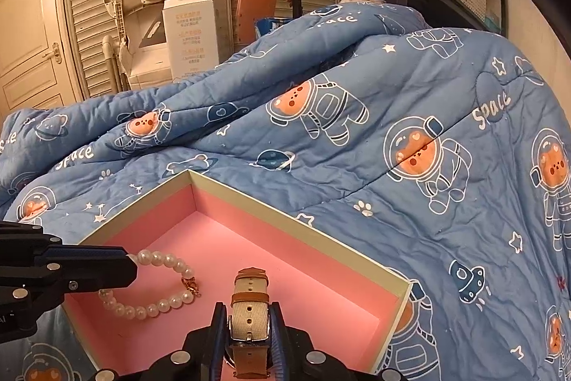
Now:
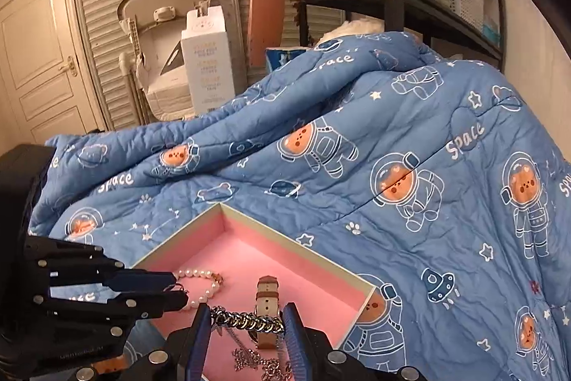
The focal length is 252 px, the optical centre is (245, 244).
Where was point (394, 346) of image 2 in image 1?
[427, 364]
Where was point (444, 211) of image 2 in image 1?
[471, 191]
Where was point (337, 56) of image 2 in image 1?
[337, 17]
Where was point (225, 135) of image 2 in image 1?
[202, 97]
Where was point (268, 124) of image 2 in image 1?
[255, 84]
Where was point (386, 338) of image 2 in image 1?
[417, 354]
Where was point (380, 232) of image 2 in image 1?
[397, 214]
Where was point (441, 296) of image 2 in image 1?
[472, 295]
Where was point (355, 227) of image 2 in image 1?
[366, 207]
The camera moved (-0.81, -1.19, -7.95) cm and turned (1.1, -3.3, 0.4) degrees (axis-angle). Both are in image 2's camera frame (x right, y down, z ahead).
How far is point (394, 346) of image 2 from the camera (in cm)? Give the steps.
Match in image 1: (427, 364)
Lens distortion: too large to triangulate
Depth by eye ≈ 20.0 cm
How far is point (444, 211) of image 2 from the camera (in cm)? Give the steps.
Match in image 1: (471, 191)
Lens distortion: too large to triangulate
Depth by eye ≈ 24.5 cm
